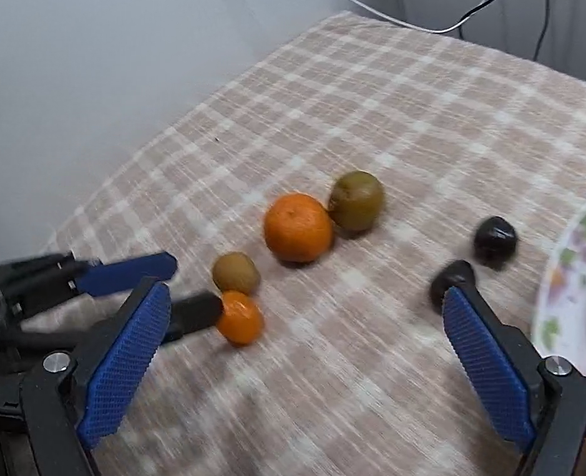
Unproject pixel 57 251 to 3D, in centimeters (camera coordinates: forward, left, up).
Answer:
(30.1, 21.2, -1.9)

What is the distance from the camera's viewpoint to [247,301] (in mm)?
198

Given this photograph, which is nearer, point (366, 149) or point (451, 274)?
point (451, 274)

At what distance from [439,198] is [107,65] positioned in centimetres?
29.7

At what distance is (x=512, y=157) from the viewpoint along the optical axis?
21.1 cm

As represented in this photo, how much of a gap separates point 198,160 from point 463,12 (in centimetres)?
39.3

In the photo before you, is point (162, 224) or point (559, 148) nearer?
point (559, 148)

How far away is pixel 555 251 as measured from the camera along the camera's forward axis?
5.44 inches

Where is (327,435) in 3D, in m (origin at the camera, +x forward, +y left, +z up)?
(0.160, -0.015, -0.091)

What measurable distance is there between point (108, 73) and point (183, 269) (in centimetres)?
20.0

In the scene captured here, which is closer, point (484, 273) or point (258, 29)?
point (484, 273)

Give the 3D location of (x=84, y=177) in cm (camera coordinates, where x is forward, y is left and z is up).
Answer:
(33.3, 20.3, 5.2)

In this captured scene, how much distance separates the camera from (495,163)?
213 millimetres

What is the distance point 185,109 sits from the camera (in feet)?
1.211

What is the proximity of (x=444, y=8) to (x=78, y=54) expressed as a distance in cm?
45.4

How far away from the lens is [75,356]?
0.257 feet

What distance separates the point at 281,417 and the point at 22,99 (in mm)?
315

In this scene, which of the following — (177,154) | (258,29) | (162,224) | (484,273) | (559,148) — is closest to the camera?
(484,273)

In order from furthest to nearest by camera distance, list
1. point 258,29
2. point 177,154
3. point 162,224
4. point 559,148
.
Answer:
1. point 258,29
2. point 177,154
3. point 162,224
4. point 559,148

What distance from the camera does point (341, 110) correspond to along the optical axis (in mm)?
289

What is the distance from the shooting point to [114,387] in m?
0.079

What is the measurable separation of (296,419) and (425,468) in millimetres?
64

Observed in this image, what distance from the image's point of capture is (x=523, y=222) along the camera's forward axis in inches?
7.35
